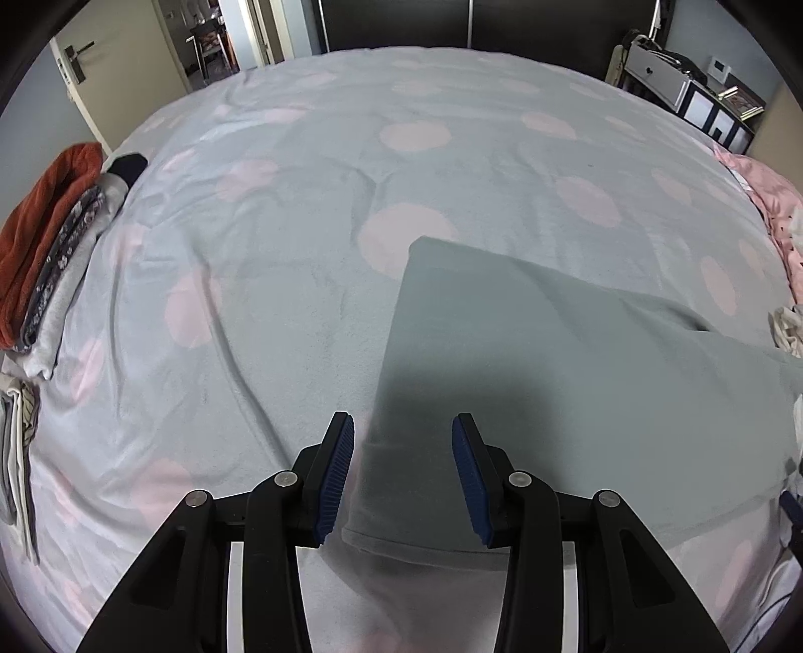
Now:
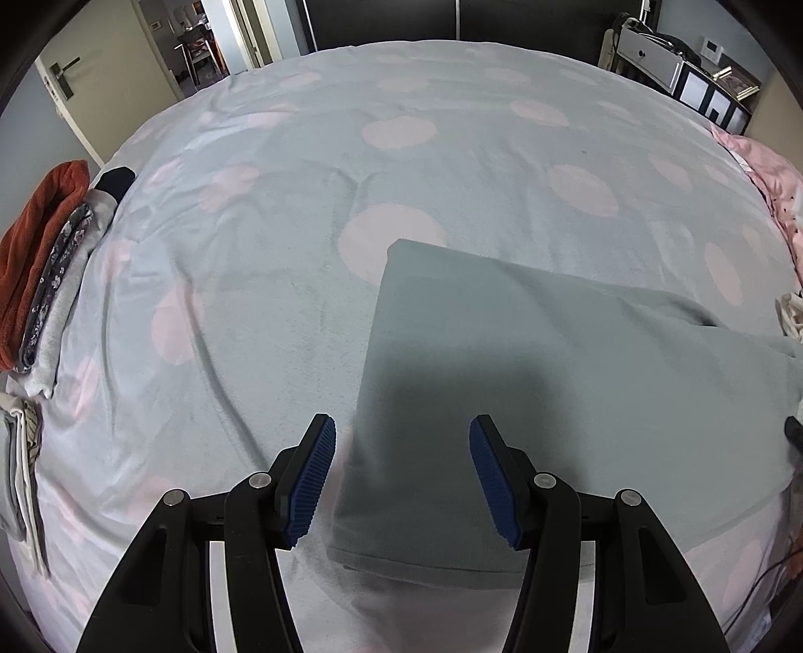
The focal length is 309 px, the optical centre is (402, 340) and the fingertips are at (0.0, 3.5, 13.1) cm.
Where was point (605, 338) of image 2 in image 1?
[609, 335]
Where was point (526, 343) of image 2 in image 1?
[540, 335]
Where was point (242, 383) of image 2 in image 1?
[262, 366]
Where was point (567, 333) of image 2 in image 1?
[576, 328]
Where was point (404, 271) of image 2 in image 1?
[427, 266]
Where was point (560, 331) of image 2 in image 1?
[570, 325]
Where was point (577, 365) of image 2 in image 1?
[583, 363]
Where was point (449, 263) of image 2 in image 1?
[470, 260]
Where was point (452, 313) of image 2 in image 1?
[472, 306]
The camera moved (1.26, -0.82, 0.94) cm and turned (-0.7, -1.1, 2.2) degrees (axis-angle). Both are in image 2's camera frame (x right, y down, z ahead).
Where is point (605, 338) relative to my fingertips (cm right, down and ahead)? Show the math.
Match in image 1: (609, 335)
Lens distortion: too large to triangulate
Depth ≈ 14.5 cm
Right of the camera ≈ 11.2 cm
Down from the camera ≈ -0.1 cm
Offset = (right, down, depth) - fingertips = (11.2, -0.1, 14.5) - (0.0, 3.5, 13.1) = (11.2, -3.6, 1.4) cm
Between the fingers? no
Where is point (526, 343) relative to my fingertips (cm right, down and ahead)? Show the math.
Match in image 1: (540, 335)
Lens distortion: too large to triangulate
Depth ≈ 14.5 cm
Right of the camera ≈ 6.1 cm
Down from the camera ≈ 0.1 cm
Offset = (right, down, depth) - fingertips = (6.1, 0.1, 14.5) - (0.0, 3.5, 13.1) = (6.1, -3.4, 1.4) cm
Between the fingers? no
